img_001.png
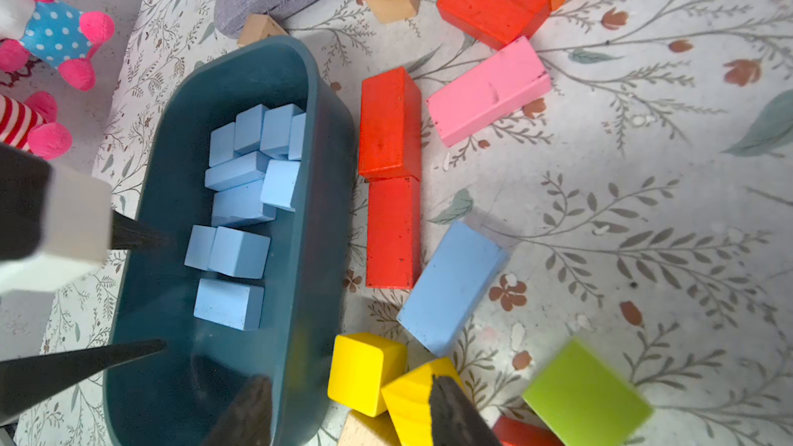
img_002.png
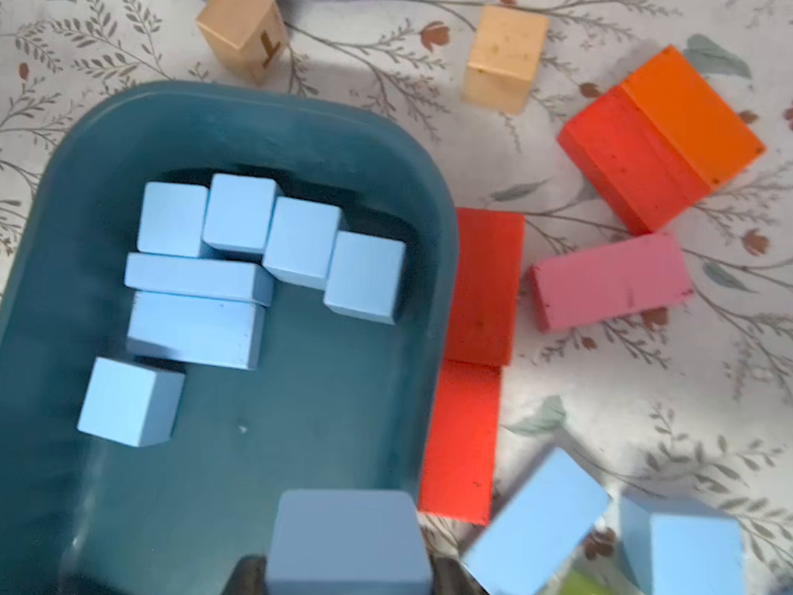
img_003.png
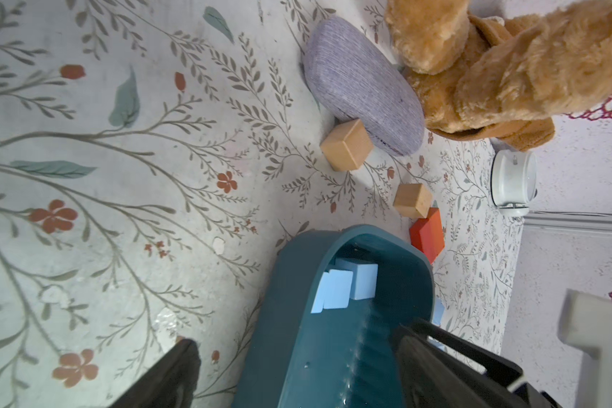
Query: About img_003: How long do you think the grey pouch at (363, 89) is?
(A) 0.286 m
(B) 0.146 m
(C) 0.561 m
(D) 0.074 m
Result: B
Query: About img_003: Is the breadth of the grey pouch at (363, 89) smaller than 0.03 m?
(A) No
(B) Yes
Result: A
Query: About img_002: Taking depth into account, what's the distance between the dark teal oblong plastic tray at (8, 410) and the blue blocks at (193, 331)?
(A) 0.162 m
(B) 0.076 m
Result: B
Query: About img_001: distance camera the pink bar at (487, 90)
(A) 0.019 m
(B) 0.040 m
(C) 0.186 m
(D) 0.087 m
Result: C
